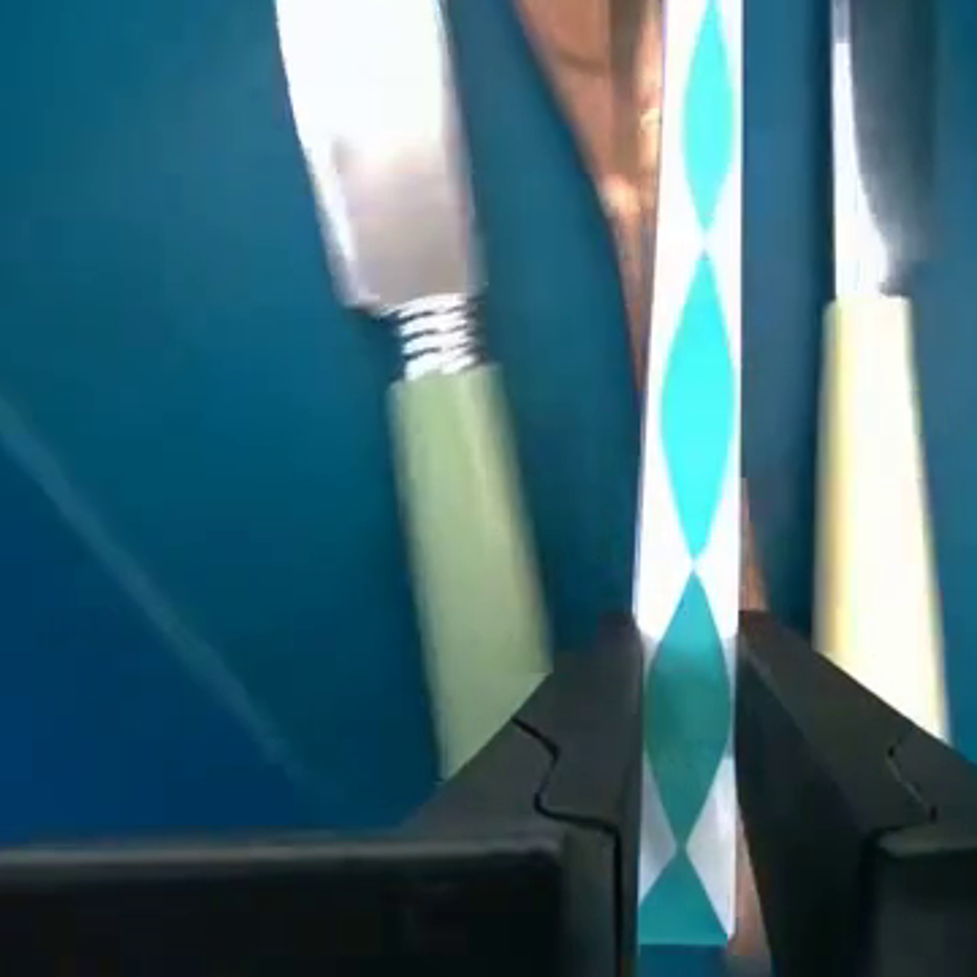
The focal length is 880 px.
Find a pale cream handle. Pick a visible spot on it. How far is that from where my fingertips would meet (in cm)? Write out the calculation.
Where the fingertips would meet: at (686, 650), depth: about 11.0 cm
Pale cream handle: at (877, 601), depth: about 12.1 cm
Forward = object depth - fingertip depth = 12.1 - 11.0 = 1.1 cm
Right of the fingertips: about 2.8 cm
Down from the fingertips: about -0.5 cm
Distance = sqrt(forward^2 + right^2 + down^2) = sqrt(1.1^2 + 2.8^2 + (-0.5)^2) = 3.0 cm
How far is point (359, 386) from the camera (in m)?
0.115
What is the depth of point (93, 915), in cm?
3.6
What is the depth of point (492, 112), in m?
0.116
